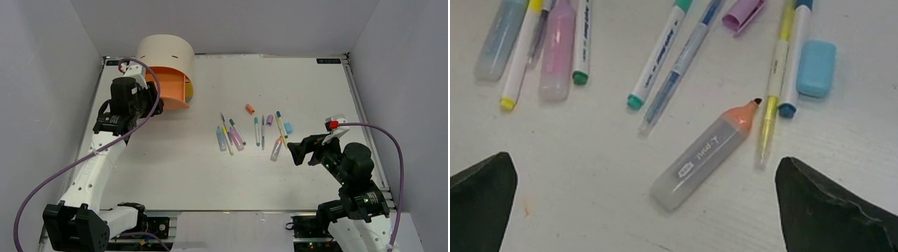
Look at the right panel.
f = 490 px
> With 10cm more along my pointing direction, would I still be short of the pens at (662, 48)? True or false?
true
